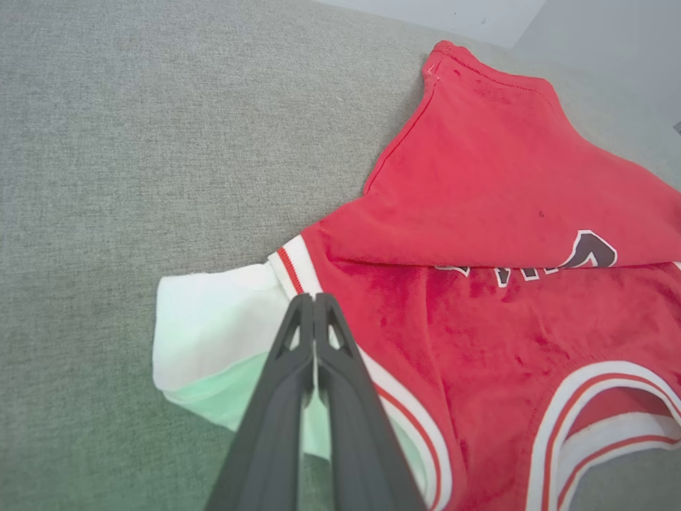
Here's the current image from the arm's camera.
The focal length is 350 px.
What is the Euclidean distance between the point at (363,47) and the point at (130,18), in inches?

6.7 in

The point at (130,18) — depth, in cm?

21.3 cm

